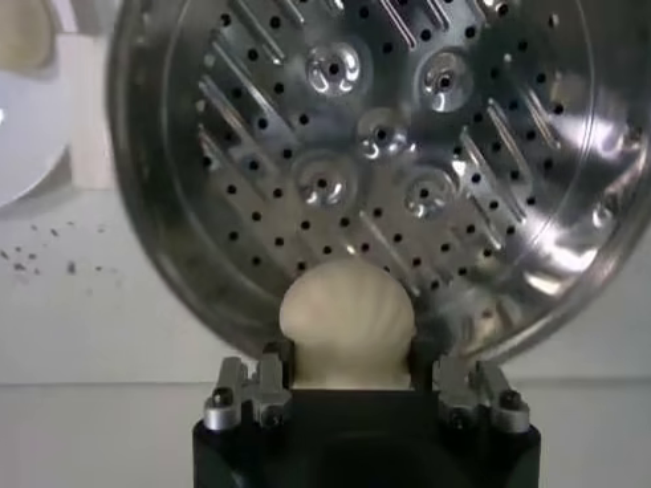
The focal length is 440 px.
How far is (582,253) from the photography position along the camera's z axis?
0.265 metres

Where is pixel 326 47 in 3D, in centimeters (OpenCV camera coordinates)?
(0.1, -12.2, 27.0)

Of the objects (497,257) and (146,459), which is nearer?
(497,257)

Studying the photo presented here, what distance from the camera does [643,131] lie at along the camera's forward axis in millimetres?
237

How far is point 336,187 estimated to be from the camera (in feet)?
0.981

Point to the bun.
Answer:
[346, 322]

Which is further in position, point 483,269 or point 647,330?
point 647,330

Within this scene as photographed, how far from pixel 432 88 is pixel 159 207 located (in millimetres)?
186

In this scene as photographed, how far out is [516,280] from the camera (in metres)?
0.298

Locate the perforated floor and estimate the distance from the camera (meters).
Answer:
(391,146), 0.291 meters

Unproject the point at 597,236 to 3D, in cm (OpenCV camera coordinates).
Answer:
(16.6, -0.4, 26.1)

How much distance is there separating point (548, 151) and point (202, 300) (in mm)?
246

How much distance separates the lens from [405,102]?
0.928 ft

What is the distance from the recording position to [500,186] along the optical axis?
30.3 centimetres

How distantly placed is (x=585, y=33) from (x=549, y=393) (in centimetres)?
42.1

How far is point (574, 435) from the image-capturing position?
459mm

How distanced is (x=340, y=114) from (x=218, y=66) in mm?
82

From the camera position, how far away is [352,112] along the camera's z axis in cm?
28.4

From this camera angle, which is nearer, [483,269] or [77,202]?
[483,269]
